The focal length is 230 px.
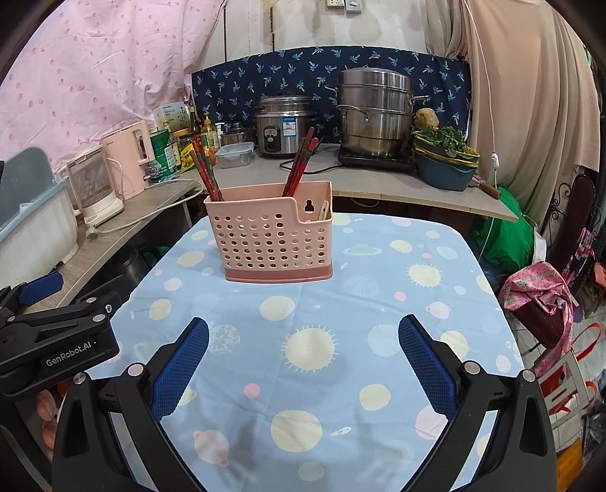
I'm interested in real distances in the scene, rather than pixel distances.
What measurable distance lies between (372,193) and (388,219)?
0.10 meters

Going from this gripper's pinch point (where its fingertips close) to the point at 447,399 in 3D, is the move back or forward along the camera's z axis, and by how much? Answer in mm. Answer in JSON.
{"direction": "back", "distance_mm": 71}

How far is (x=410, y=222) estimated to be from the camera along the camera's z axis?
1.743 feet

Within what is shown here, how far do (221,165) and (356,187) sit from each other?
54.1 centimetres

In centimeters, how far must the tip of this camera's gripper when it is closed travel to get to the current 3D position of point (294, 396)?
16.1

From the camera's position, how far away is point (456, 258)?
41.2 centimetres

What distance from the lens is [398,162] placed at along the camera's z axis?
0.72 metres

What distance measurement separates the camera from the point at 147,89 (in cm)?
70.6

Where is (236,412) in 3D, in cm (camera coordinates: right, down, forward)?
(-7.7, 17.8, 21.3)

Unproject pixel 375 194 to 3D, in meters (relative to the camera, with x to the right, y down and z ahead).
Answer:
(0.191, -0.162, 0.601)

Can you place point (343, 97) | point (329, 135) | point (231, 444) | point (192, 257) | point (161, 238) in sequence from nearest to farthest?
point (231, 444) < point (192, 257) < point (343, 97) < point (161, 238) < point (329, 135)

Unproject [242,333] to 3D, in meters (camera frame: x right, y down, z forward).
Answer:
(-0.086, 0.109, 0.305)

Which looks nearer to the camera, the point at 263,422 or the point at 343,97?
the point at 263,422

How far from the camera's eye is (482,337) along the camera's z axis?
258mm

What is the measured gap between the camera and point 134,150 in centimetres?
57.6

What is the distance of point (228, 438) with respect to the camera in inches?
7.29

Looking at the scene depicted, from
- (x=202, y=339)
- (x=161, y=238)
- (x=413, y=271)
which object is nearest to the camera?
(x=202, y=339)

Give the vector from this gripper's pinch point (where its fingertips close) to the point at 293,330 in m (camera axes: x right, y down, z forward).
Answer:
(-0.016, 0.067, 0.176)

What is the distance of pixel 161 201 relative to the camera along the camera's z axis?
55.1 cm

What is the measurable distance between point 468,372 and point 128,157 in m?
0.89

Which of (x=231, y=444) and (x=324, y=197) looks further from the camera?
(x=324, y=197)

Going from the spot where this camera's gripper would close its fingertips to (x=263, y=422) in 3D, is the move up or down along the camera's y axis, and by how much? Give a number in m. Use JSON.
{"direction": "down", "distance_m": 0.146}

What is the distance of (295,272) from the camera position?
0.38 meters

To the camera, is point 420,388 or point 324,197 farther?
point 324,197

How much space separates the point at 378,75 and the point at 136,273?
0.98 metres

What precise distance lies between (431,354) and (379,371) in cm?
20.1

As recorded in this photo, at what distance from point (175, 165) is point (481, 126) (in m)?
1.35
